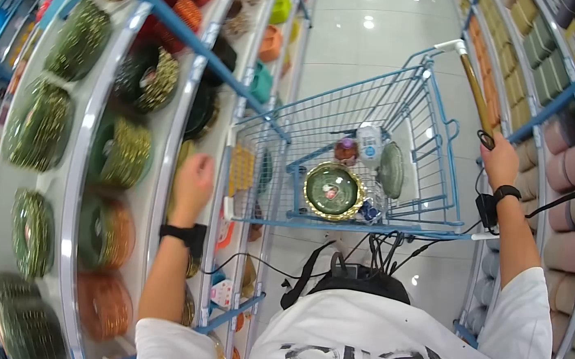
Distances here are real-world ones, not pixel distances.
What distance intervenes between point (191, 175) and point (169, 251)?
0.153 m

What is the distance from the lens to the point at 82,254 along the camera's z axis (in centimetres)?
53.4

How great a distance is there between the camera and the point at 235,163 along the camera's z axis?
94.8 centimetres

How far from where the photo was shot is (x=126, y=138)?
516mm

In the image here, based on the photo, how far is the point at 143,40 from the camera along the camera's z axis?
21.81 inches

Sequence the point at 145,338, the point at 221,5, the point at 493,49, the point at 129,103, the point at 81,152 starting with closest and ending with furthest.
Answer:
1. the point at 145,338
2. the point at 81,152
3. the point at 129,103
4. the point at 221,5
5. the point at 493,49

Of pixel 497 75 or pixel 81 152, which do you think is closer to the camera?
pixel 81 152

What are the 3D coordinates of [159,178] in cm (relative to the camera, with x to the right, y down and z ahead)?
(-35.2, -0.1, 62.8)

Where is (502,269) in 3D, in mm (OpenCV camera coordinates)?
(349, 153, 276)

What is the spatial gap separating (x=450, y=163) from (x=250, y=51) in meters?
0.913

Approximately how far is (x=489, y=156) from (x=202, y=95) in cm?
92.3

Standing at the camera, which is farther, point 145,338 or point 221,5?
point 221,5

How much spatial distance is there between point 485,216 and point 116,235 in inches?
33.17

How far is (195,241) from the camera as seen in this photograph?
457 millimetres

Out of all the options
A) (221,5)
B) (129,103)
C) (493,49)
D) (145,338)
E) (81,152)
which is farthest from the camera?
(493,49)

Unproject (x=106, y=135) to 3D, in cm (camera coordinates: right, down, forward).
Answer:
(-49.0, -11.4, 53.8)

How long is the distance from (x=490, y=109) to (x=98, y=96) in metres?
1.681

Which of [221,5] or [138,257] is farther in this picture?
[221,5]

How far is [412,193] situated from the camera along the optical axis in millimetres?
691

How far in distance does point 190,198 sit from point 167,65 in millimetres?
385

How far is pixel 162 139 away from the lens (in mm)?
642

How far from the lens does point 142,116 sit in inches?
22.77

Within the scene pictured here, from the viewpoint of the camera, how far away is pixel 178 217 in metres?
0.426
